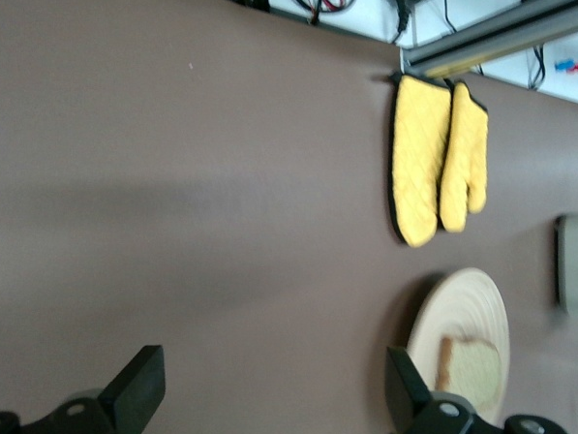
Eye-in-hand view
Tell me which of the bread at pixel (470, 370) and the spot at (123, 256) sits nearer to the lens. the spot at (123, 256)
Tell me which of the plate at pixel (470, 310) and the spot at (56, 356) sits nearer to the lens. the spot at (56, 356)
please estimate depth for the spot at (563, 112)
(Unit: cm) 93.7 centimeters
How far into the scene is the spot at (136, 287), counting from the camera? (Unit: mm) 309 millimeters
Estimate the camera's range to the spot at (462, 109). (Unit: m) 0.562 meters
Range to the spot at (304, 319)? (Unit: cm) 41.7 centimeters
